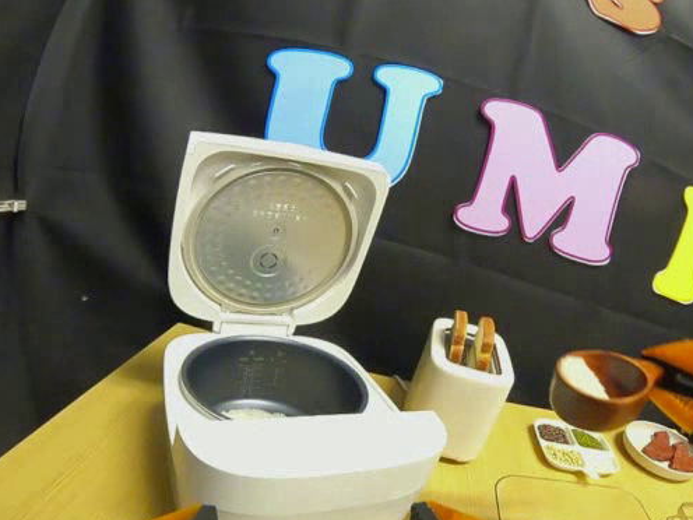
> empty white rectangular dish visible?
No.
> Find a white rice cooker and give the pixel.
(295, 461)
